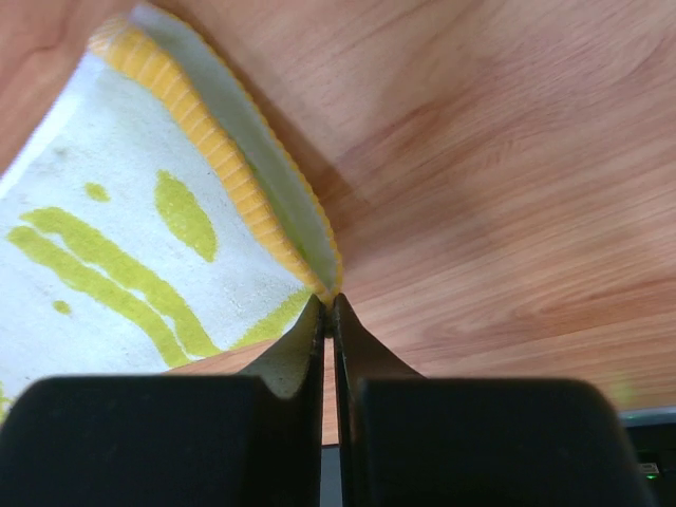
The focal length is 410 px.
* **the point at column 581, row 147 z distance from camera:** 11.8cm.
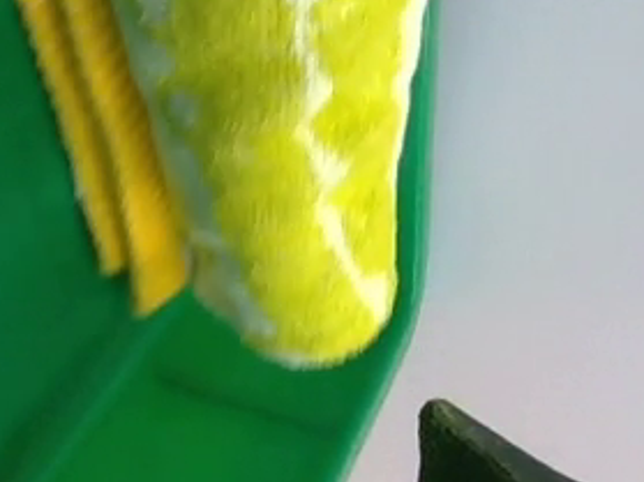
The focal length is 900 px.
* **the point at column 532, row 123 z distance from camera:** 21.4cm.
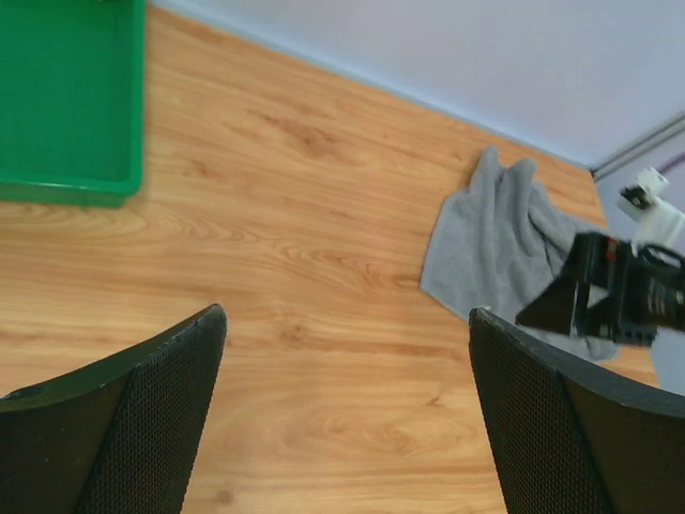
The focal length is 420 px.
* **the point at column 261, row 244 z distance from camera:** 49.1cm.
